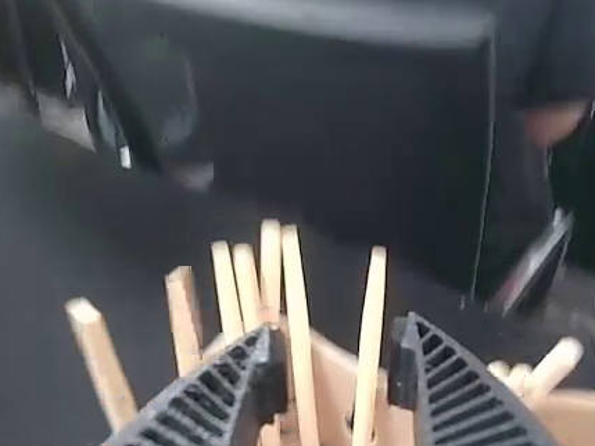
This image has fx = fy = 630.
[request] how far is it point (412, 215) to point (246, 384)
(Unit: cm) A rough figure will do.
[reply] 42 cm
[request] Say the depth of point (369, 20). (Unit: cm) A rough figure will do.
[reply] 39 cm
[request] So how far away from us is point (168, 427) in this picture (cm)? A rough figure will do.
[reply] 10 cm
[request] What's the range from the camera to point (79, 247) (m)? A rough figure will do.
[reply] 0.47 m
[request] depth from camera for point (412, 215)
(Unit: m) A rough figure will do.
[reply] 0.52 m
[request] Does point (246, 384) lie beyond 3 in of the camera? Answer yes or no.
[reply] yes
